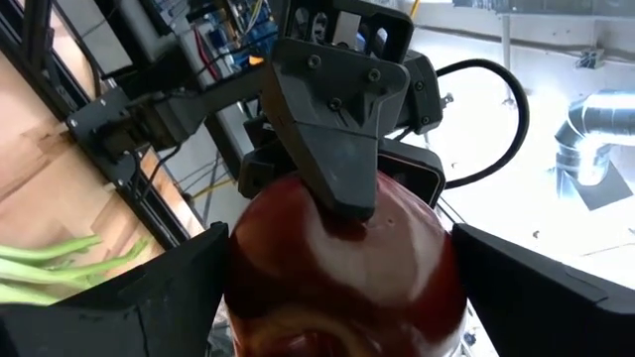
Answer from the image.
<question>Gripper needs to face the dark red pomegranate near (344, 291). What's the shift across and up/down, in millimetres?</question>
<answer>3 millimetres left, 2 millimetres down</answer>
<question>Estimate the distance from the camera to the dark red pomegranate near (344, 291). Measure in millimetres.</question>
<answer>~85 millimetres</answer>
